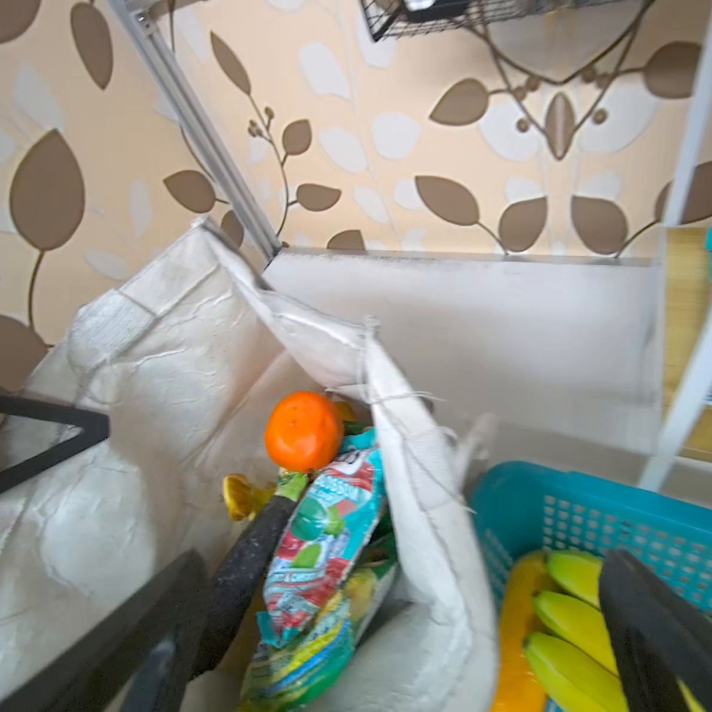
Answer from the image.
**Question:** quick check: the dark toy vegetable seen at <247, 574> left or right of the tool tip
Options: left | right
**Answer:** left

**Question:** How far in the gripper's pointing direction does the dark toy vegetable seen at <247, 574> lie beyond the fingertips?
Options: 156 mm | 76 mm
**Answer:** 156 mm

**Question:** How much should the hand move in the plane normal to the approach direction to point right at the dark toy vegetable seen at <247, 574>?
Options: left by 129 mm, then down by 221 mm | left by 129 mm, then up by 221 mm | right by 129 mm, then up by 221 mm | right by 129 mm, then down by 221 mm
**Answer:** left by 129 mm, then down by 221 mm

